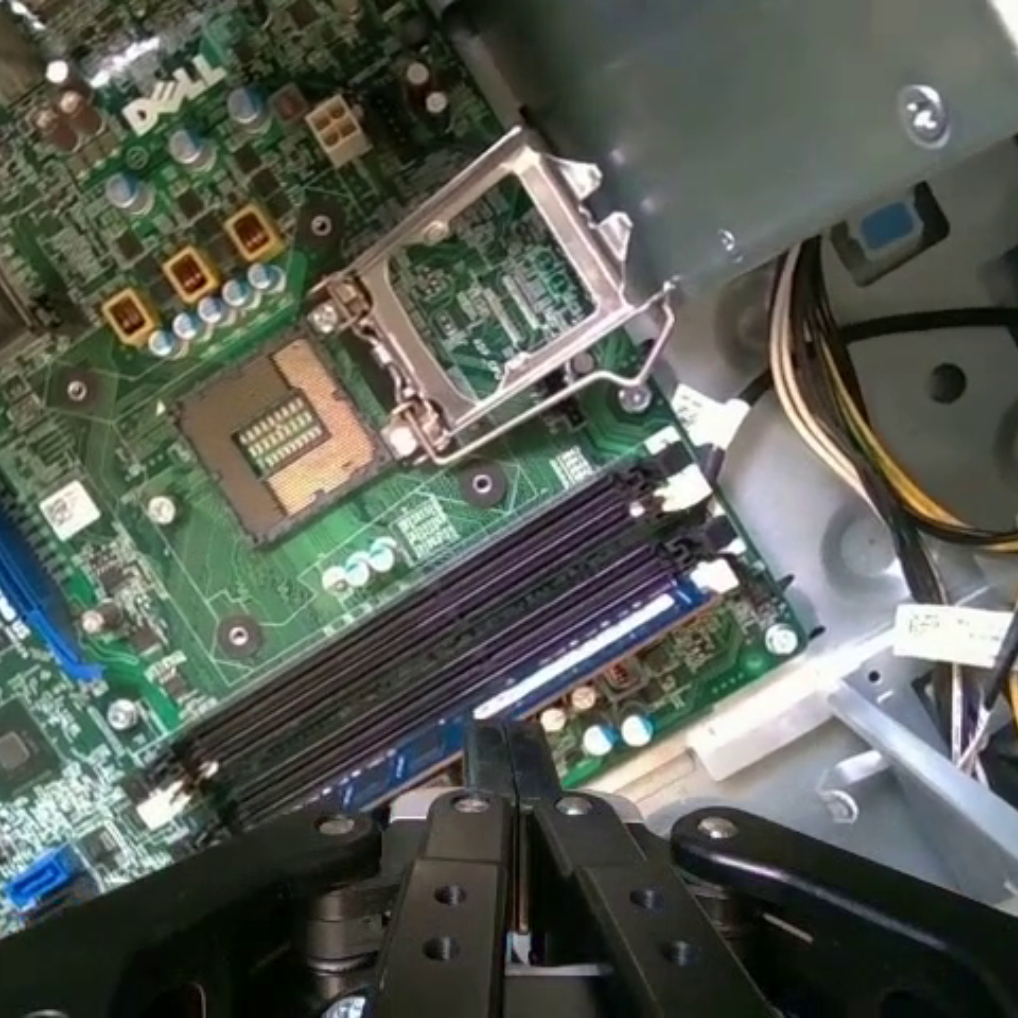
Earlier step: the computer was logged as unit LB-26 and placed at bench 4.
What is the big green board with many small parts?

A computer motherboard

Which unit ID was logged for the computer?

LB-26

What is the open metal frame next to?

The open metal frame is next to the processor socket on the green board.

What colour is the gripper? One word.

Black

